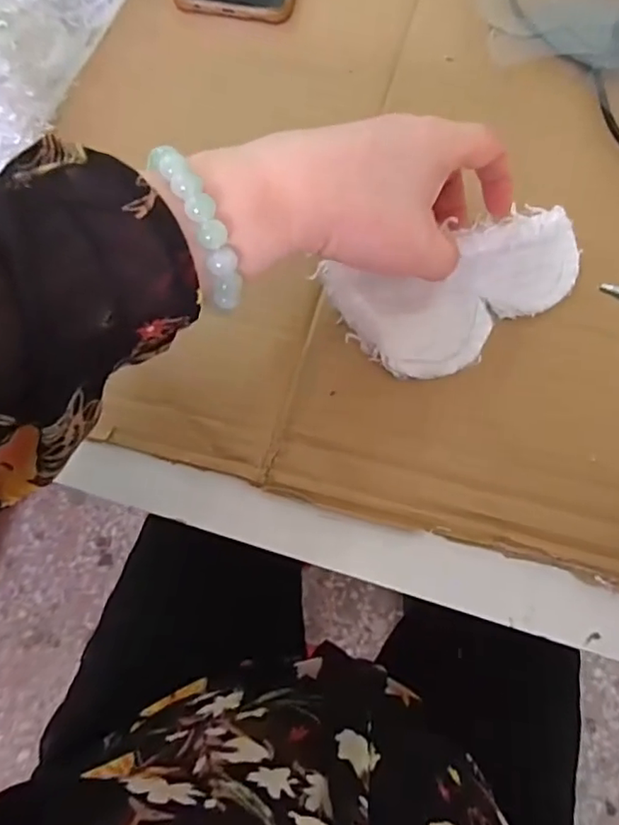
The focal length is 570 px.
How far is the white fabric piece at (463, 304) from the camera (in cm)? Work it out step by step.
Edges: (340, 320), (580, 257)
Physical span: about 12.9 cm
Span in the image = sqrt((580 - 340)^2 + (320 - 257)^2) = 248 px
Depth = focal length * physical span / span in the image = 570 * 12.9 / 248 = 29.6 cm
